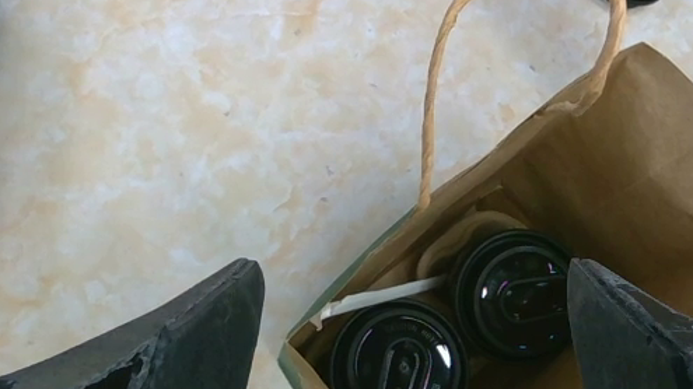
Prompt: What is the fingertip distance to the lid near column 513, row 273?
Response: 249 mm

